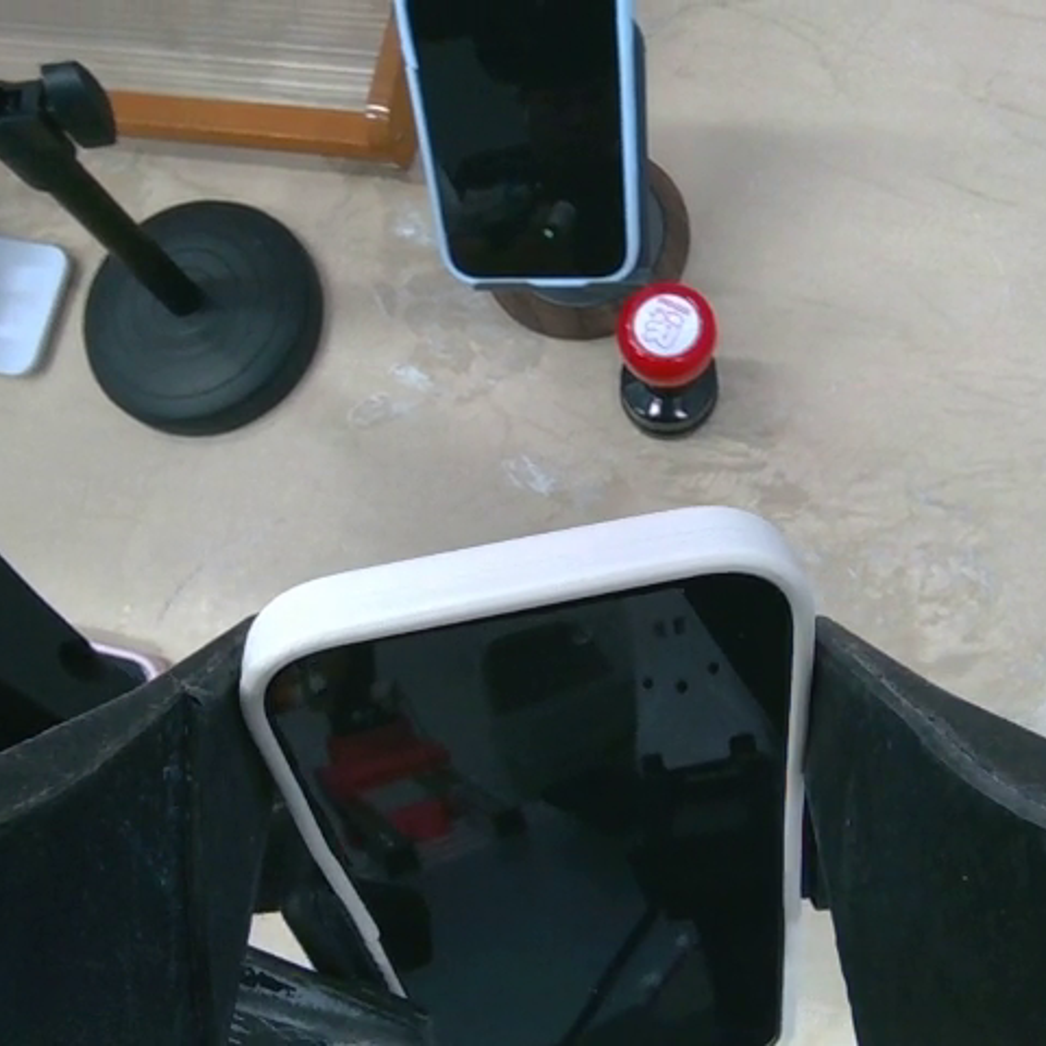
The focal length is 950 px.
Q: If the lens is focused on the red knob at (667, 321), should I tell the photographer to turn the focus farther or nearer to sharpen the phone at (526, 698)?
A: Nearer.
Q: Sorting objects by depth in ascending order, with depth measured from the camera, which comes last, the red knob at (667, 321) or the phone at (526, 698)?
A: The red knob.
